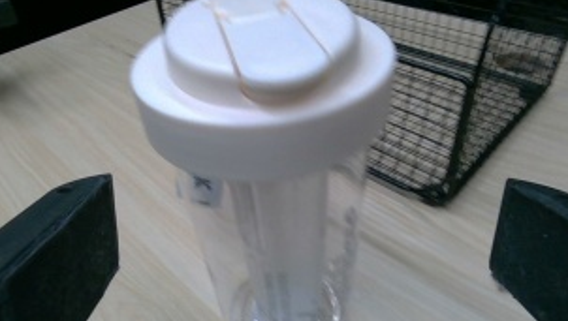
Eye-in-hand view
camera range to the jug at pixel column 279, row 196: 12.4 cm
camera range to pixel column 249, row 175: 11.1 cm
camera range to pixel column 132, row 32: 58.0 cm
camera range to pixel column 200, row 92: 10.9 cm
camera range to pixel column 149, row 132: 12.2 cm
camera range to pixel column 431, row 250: 26.9 cm
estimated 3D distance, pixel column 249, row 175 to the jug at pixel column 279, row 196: 1.7 cm
